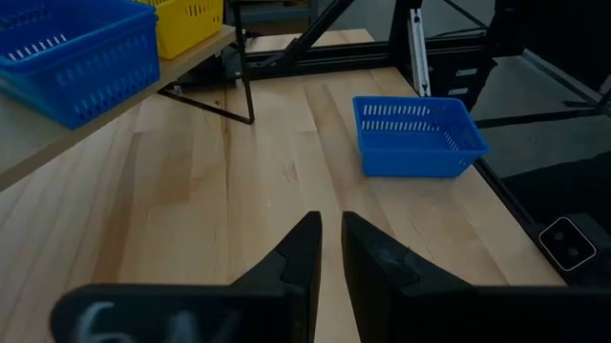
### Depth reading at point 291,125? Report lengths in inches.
19

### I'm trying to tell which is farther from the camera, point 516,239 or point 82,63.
point 516,239

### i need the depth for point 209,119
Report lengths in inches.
19

